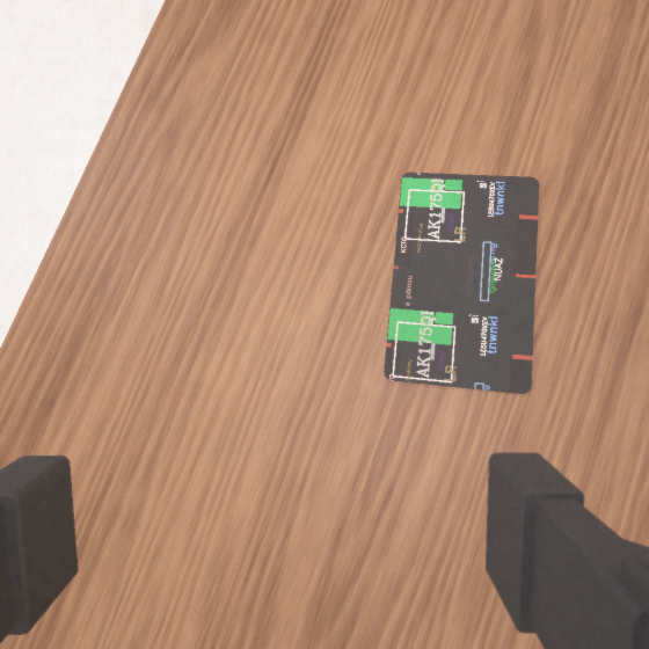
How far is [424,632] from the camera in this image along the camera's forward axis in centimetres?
16.7

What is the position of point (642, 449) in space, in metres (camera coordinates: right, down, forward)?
(0.111, 0.044, 0.169)

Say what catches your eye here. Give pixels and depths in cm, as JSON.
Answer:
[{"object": "card", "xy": [464, 282], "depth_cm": 18.8}]

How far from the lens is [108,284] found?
0.685 feet

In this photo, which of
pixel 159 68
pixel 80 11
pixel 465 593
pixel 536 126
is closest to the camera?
pixel 465 593

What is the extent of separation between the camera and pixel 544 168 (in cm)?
19.3

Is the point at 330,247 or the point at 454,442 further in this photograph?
the point at 330,247

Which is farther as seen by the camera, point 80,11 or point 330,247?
point 80,11

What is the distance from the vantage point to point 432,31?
0.693ft

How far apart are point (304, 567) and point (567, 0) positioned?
0.25m

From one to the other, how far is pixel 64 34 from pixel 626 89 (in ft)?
5.43

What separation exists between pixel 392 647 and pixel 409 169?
18.0 centimetres

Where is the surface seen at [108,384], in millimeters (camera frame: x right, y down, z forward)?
(-89, 25, 200)

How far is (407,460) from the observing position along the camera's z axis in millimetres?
179

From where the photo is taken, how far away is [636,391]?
17.3 cm

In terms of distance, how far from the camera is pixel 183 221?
0.21 metres

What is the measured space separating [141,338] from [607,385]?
18.1cm

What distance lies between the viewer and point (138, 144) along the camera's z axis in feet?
0.72
